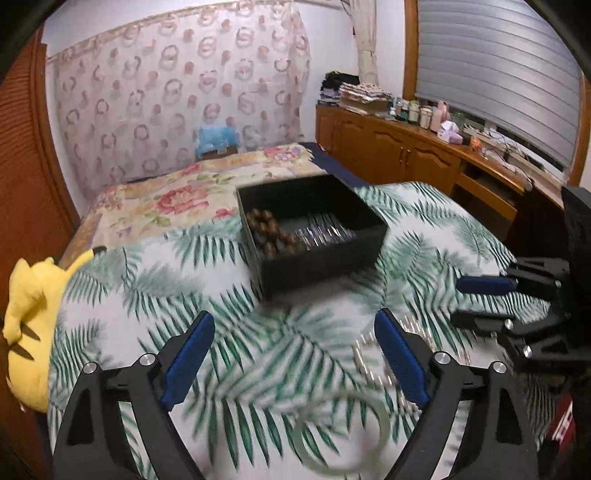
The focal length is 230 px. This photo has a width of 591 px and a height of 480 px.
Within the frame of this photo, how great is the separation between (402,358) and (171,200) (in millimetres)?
1100

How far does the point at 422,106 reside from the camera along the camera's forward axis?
131.4 cm

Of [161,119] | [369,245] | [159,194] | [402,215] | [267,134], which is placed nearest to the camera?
[369,245]

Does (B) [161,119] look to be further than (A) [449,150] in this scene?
Yes

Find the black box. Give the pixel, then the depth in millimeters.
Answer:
(321, 259), 196 millimeters

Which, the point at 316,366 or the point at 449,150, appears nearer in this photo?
the point at 316,366

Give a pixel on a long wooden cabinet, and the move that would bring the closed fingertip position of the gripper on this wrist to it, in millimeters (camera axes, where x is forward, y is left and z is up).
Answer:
[399, 155], offset (1161, -688, 667)

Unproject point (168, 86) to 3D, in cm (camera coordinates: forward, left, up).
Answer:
(124.8, 102.0, 132.6)

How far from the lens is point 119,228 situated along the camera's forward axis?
76.9 centimetres

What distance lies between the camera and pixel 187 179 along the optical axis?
1092mm

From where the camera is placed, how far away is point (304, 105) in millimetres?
1873

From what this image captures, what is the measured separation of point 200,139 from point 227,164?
31.08 inches

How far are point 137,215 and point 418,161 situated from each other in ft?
5.112

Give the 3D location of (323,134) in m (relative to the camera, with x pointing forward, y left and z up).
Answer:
(2.007, -0.275, 1.140)

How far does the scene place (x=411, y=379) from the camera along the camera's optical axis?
2.63 inches

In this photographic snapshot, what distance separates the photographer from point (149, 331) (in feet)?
0.582

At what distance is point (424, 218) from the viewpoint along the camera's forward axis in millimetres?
316

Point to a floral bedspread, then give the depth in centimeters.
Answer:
[177, 196], 96.2 centimeters

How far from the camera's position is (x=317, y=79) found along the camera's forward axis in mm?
1722

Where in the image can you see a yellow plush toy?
[26,325]

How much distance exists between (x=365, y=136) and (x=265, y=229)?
1626 mm
